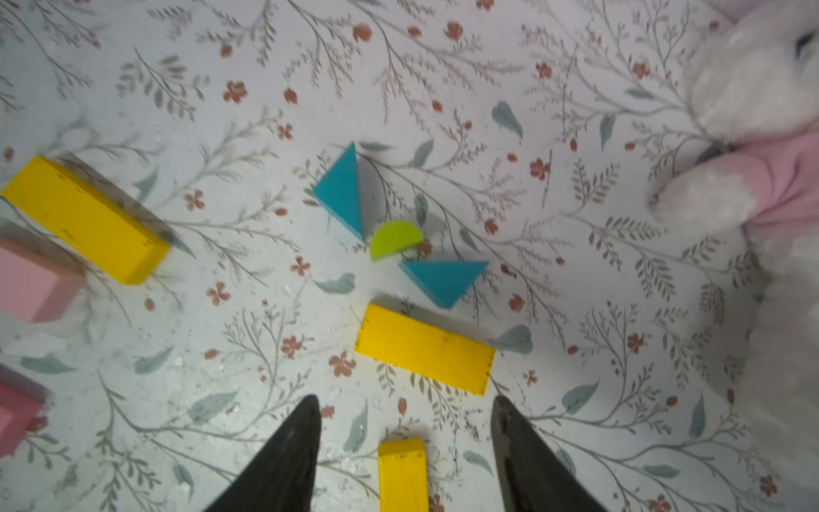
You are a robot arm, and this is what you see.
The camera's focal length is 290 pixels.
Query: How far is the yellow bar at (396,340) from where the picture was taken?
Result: The camera is 18.6 centimetres from the yellow bar at (396,340).
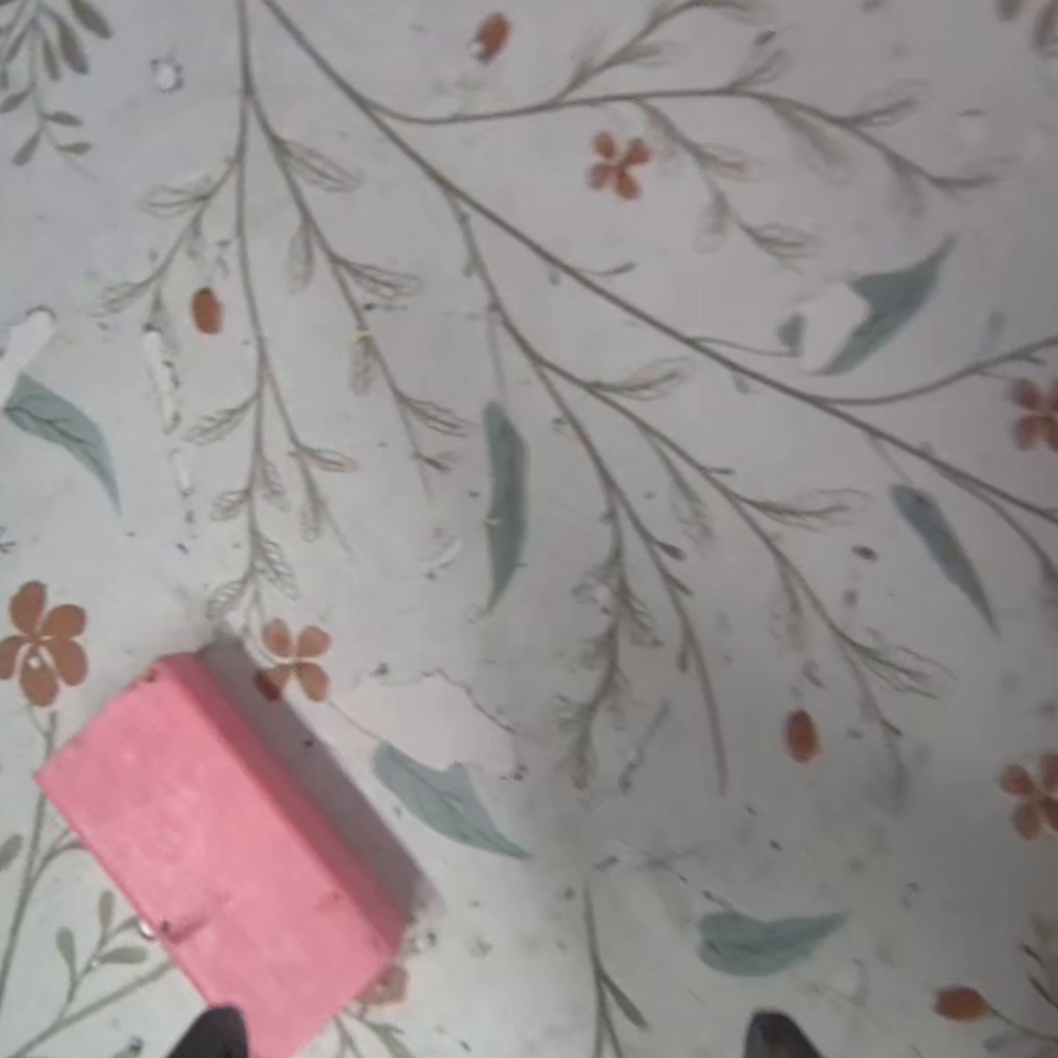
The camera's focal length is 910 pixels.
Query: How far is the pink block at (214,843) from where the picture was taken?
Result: The camera is 14.6 centimetres from the pink block at (214,843).
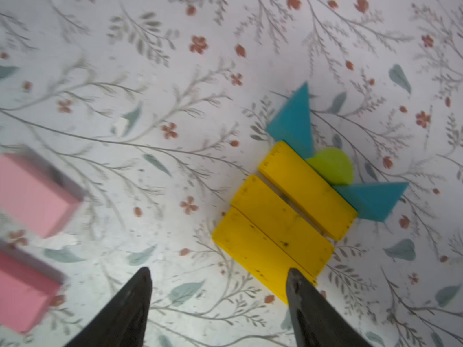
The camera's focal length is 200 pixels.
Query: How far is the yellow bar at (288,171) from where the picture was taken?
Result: The camera is 16.5 centimetres from the yellow bar at (288,171).
